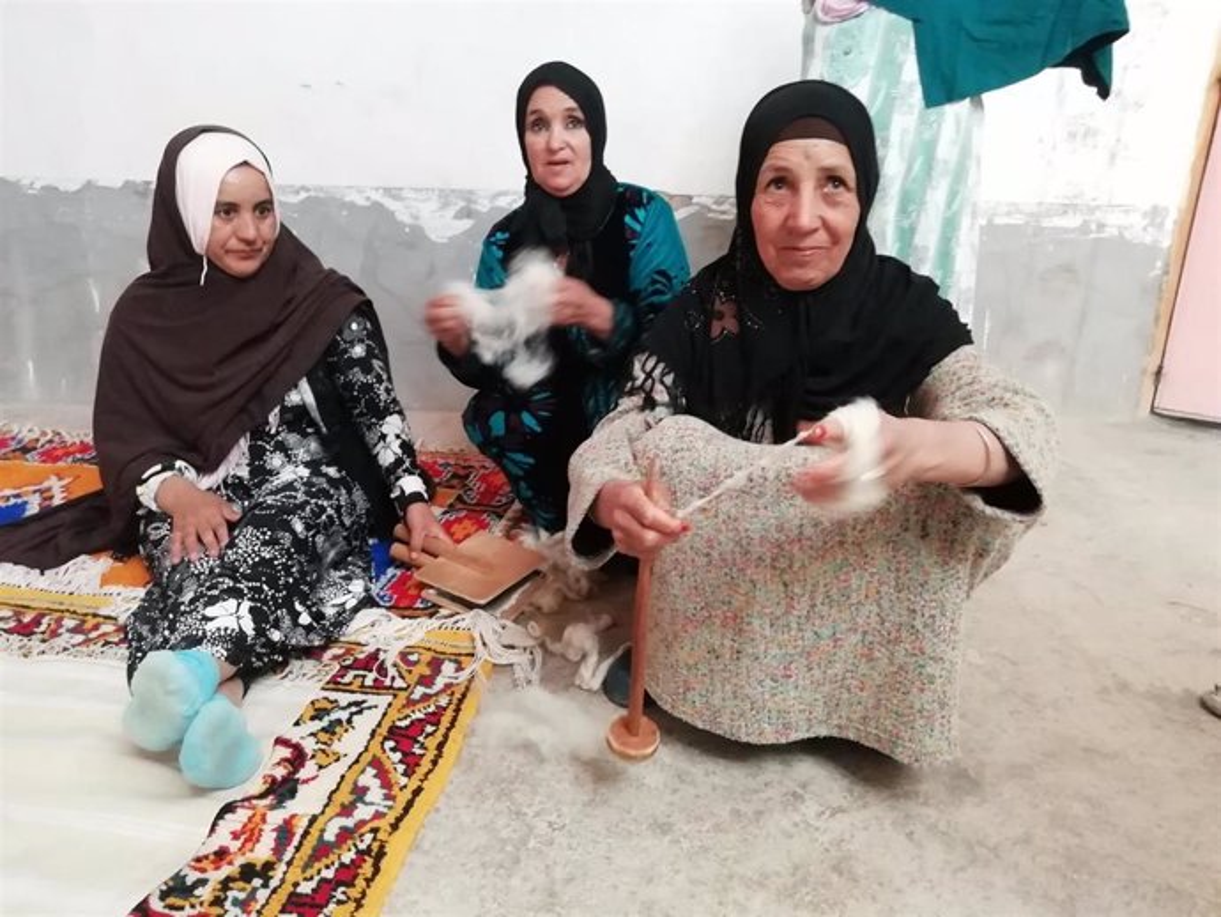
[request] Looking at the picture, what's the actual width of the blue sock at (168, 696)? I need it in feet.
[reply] 0.3 ft
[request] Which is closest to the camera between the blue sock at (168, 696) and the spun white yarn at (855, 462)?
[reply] the spun white yarn
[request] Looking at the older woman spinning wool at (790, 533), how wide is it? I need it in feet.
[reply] 1.8 ft
